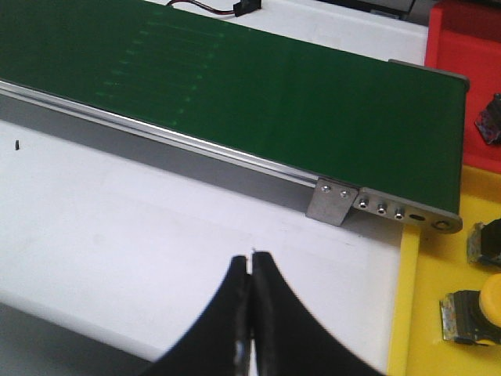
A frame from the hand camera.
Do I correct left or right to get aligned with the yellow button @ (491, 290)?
right
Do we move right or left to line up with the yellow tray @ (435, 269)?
right
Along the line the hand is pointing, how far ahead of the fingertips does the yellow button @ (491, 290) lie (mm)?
120 mm
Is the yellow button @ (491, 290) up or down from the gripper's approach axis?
down
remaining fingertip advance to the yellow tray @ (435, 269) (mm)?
198 mm
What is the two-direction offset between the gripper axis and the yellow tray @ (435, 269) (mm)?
162 mm to the right, then 125 mm down
